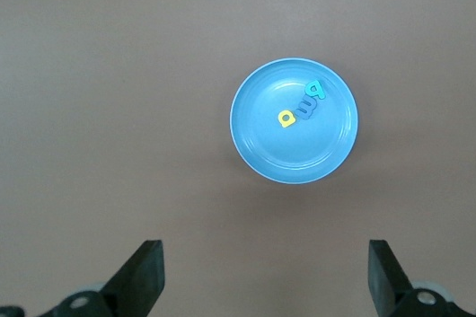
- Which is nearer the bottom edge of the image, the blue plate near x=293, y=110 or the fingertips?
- The fingertips.
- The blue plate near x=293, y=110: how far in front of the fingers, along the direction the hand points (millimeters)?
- 394 mm.
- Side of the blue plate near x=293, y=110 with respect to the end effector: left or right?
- Right.
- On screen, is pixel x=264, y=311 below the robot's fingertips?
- Yes.
